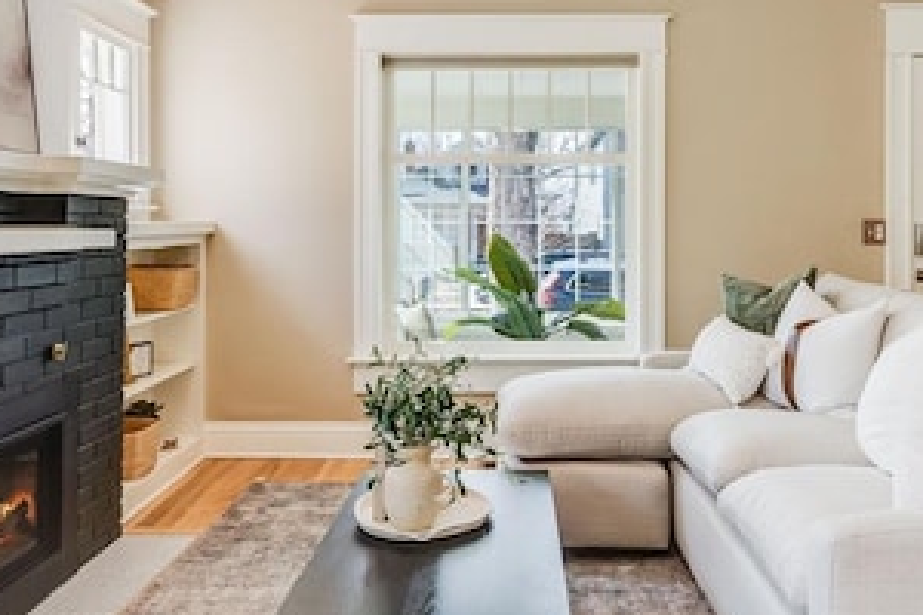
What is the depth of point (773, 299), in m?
3.47
